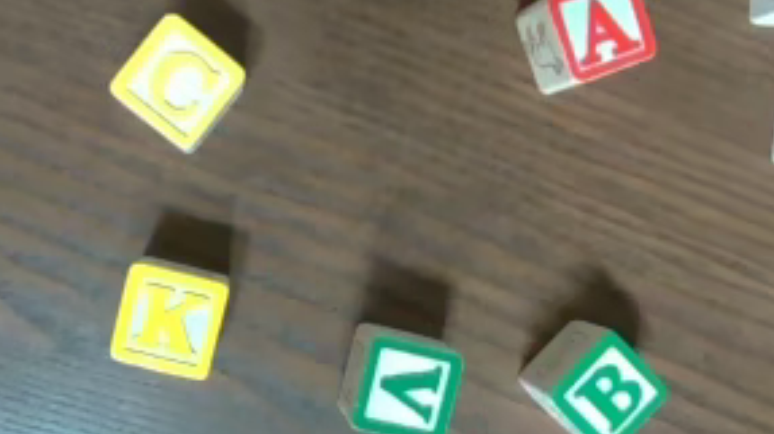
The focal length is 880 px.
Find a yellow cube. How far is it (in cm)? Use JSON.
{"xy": [182, 76], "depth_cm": 25.8}
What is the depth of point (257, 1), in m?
0.29
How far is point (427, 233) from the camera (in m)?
0.30
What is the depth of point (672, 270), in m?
0.31
